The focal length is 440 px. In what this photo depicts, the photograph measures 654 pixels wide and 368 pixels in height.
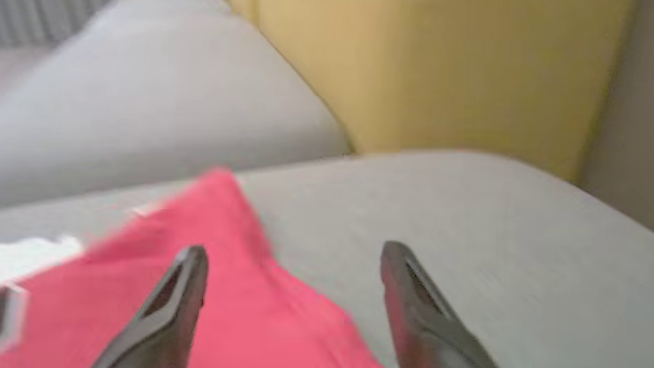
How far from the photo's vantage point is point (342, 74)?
2.195 ft

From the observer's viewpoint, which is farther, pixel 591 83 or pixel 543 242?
pixel 591 83

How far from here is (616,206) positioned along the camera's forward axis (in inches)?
23.94

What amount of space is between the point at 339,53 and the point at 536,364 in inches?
22.08

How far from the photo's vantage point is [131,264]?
0.217m

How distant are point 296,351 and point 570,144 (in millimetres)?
565

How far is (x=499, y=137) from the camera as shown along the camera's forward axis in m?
0.575

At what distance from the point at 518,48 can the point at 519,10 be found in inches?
1.62

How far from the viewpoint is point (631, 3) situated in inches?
21.47

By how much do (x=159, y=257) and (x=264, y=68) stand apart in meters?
0.606

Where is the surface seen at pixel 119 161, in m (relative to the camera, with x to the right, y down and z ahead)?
(-0.256, -0.029, 0.521)

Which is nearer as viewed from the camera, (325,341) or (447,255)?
(325,341)

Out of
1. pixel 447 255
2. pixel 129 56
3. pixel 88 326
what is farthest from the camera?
pixel 129 56

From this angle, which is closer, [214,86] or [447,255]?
[447,255]

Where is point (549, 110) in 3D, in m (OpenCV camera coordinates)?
(0.277, -0.090, 0.578)

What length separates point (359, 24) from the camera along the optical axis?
23.52 inches

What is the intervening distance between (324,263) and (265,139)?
1.106 ft

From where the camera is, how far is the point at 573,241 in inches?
11.74

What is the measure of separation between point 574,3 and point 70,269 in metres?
0.563

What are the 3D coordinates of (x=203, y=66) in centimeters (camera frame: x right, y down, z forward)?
(-21.5, -20.3, 75.9)

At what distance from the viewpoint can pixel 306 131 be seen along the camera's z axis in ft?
1.963

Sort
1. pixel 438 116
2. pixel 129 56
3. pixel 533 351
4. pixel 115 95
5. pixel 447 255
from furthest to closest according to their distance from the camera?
1. pixel 129 56
2. pixel 115 95
3. pixel 438 116
4. pixel 447 255
5. pixel 533 351

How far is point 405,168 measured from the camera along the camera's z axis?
0.402 m
